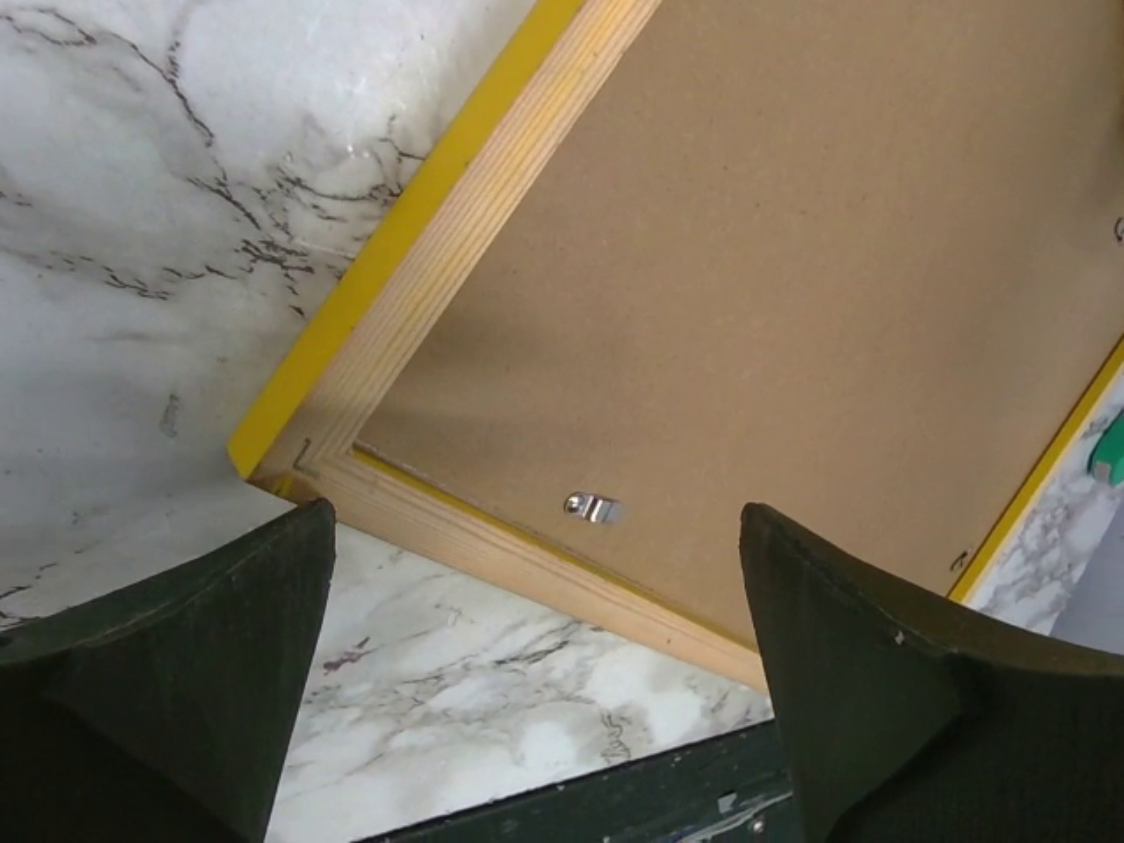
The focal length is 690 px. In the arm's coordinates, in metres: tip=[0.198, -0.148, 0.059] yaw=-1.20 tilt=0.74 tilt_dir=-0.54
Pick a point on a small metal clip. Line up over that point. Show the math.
Small metal clip: at (599, 510)
Going straight down, the gripper lands at: (456, 452)
Gap right in the image ~ 0.046 m
Gap up in the image ~ -0.035 m
Image right, in the arm's axes = (cos(yaw), sin(yaw)) = (cos(-1.20), sin(-1.20)) = (0.362, -0.932)
Image up, in the arm's axes = (-sin(yaw), cos(yaw)) = (0.932, 0.362)
Move = gap right * image right + gap up * image up = 0.046 * (0.362, -0.932) + (-0.035) * (0.932, 0.362) = (-0.016, -0.056) m
Goal = tip + move = (0.198, -0.148) + (-0.016, -0.056) = (0.182, -0.204) m
Distance to move = sqrt((-0.016)**2 + (-0.056)**2) = 0.058 m
Lined up already (within 0.02 m)? 0.058 >= 0.02, so no
